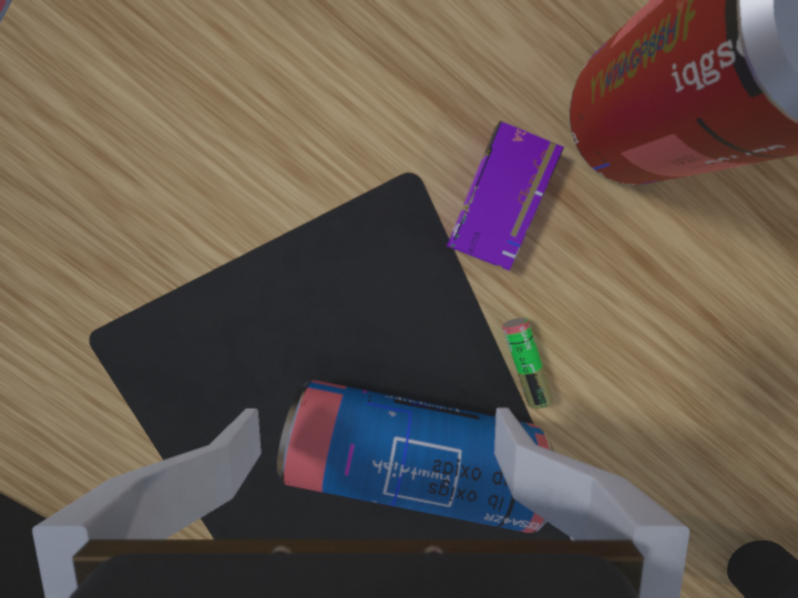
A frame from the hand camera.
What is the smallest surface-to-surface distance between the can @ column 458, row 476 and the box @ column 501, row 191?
7.8 centimetres
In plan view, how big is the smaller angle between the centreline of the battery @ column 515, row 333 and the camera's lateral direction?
70°
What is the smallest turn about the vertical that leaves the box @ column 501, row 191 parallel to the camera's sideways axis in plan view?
69°
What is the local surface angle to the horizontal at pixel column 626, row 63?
90°
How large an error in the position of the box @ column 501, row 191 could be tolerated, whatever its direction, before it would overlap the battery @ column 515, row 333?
2.9 centimetres
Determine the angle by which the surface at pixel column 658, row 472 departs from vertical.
90°
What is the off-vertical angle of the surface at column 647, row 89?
0°
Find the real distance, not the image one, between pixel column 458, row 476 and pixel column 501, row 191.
13.9 centimetres
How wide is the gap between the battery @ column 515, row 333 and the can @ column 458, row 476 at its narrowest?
0.8 centimetres
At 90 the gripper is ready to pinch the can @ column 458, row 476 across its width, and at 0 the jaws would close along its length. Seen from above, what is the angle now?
12°
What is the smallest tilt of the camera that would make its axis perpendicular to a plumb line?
80°
